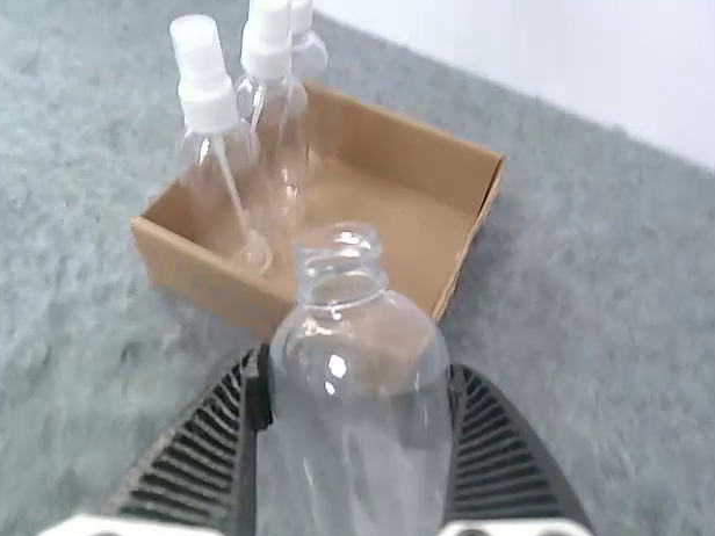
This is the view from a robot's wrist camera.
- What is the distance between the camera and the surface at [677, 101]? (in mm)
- 387 mm or so.
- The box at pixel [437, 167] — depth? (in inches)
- Roughly 13.4 in from the viewpoint.
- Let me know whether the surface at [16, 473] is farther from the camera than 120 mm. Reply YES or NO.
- YES
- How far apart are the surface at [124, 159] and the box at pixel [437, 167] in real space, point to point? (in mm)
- roughly 213 mm
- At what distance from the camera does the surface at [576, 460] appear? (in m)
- Roughly 0.265 m from the viewpoint.
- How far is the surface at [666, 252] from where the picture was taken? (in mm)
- I'd say 350 mm.
